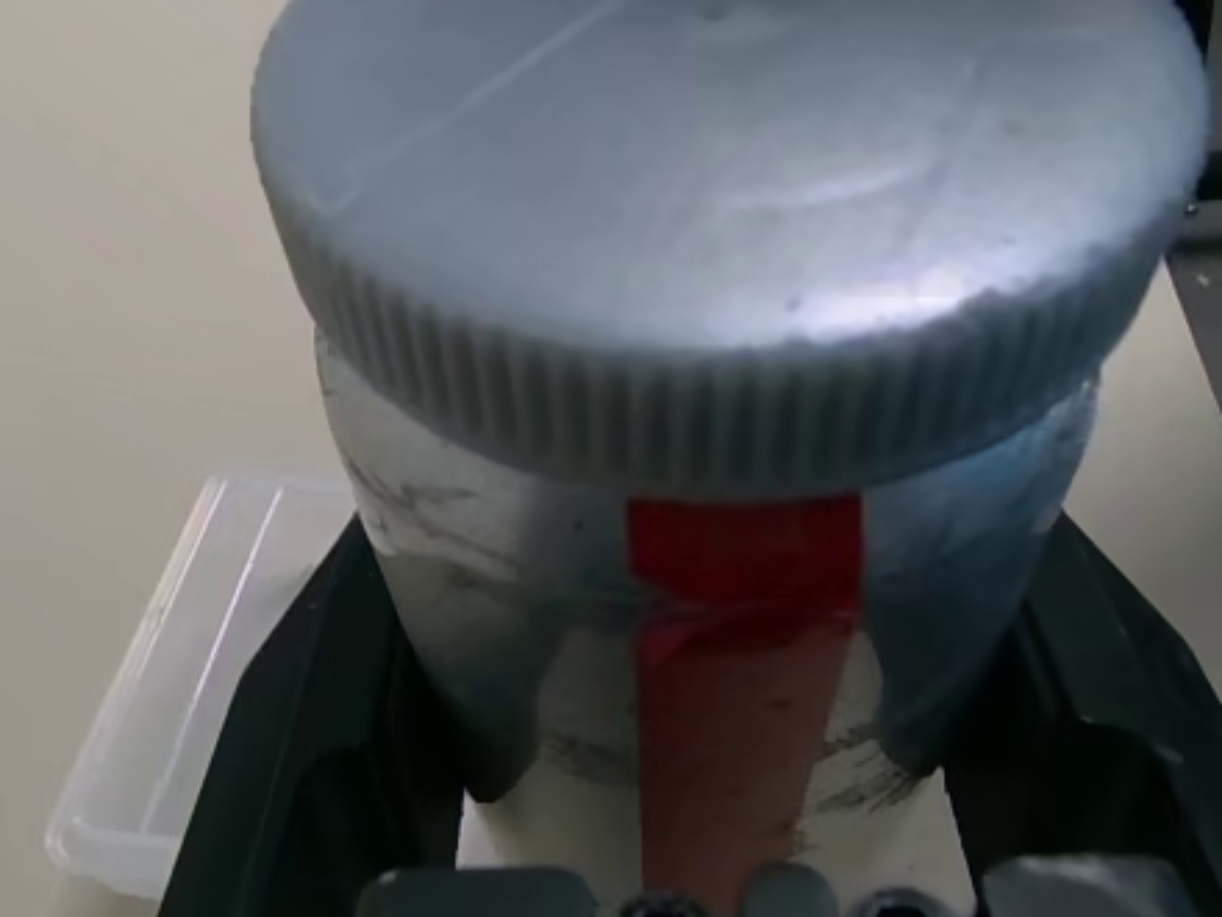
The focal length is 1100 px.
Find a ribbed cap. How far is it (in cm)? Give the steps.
Pixel: (731, 129)
Endpoints: (259, 163), (1198, 163)
Apparent span = 1198 - 259 = 939 px
Real span ≈ 5.1 cm
Depth = focal length × real span / apparent span = 1100 × 5.1 / 939 = 6.0 cm
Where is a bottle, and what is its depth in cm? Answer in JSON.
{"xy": [731, 601], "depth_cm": 6.4}
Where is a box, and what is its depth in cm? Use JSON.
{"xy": [193, 712], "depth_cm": 23.3}
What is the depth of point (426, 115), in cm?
6.0
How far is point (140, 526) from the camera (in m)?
0.285
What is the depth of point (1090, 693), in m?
0.077
